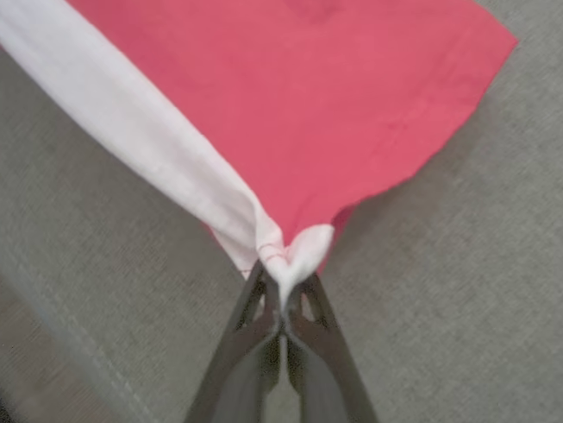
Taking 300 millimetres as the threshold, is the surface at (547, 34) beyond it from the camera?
No
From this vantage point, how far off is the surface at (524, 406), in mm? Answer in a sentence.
The camera is separated from the surface at (524, 406) by 150 millimetres.
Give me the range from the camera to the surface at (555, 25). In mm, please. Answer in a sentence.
The distance between the lens and the surface at (555, 25) is 178 millimetres.
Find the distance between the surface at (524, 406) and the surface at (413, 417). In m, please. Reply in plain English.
Straight-line distance, the surface at (524, 406) to the surface at (413, 417): 0.040 metres.
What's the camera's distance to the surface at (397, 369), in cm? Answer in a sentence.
From the lens, the surface at (397, 369) is about 15.6 centimetres away.
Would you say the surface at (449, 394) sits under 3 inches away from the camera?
No
